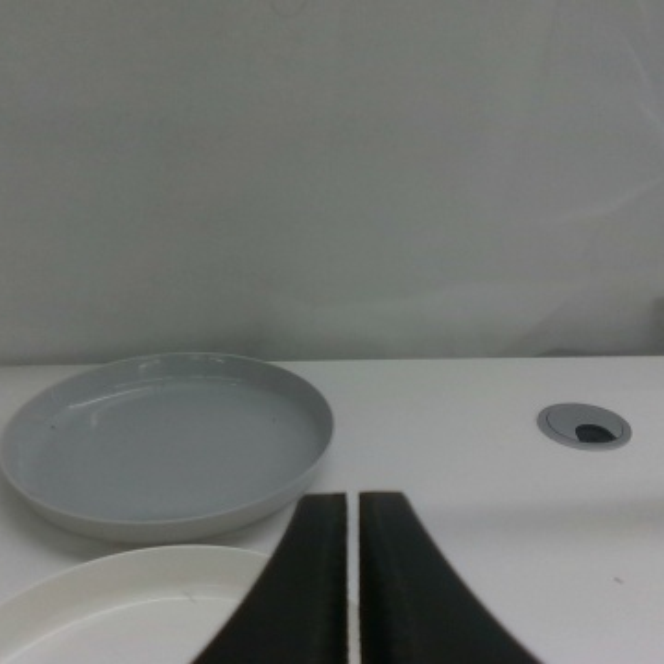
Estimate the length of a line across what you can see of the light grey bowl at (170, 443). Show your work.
True span ≈ 18.2 cm
Opposite edges: (0, 463), (331, 433)
Span in pixels = √((331 − 0)² + (463 − 433)²) = 332 px
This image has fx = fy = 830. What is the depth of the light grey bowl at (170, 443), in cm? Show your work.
Distance = focal length × true span ÷ span in pixels = 830 × 18.2 ÷ 332 = 45.5 cm
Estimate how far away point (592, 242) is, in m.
0.62
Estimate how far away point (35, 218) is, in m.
0.56
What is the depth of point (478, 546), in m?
0.41
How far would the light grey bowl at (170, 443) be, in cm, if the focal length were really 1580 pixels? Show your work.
Distance = focal length × true span ÷ span in pixels = 1580 × 18.2 ÷ 332 = 86.6 cm
